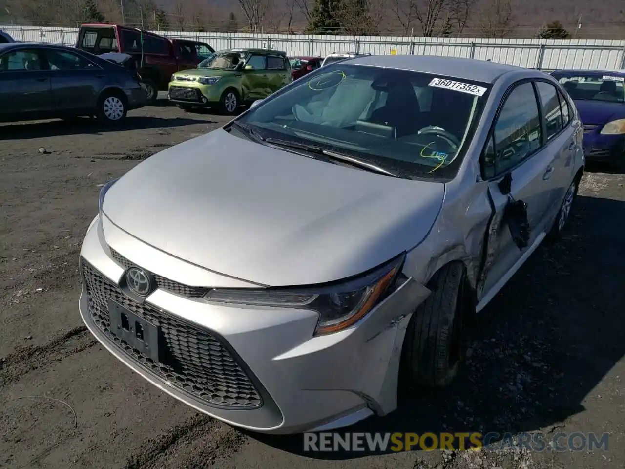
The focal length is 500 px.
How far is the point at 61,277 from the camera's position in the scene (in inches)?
144

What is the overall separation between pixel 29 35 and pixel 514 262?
3850cm

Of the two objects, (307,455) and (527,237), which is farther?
(527,237)

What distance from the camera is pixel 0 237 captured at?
425 centimetres

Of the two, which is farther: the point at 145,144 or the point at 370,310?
the point at 145,144

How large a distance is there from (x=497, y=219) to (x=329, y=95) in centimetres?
141

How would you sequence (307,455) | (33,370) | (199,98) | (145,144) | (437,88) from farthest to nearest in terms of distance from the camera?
(199,98), (145,144), (437,88), (33,370), (307,455)

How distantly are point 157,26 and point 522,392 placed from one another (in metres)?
49.9

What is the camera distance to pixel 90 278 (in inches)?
94.8

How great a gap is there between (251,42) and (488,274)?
2805 centimetres

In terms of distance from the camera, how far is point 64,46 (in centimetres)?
915

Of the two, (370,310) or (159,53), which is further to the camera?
(159,53)

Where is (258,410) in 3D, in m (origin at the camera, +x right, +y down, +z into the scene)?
(-0.21, 0.69, 1.98)

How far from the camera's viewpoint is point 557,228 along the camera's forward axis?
4.79 meters

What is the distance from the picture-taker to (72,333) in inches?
118

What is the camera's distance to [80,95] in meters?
9.17

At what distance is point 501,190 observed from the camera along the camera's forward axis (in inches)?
113

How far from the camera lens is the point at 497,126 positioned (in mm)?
2943

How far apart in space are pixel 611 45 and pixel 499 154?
27.8 m

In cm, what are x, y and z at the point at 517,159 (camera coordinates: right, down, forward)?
(130, -48, 319)

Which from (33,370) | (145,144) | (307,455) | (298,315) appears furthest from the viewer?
(145,144)

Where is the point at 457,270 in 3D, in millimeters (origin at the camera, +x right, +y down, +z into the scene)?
(711, 179, 2469)

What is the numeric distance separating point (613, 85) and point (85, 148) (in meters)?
8.90
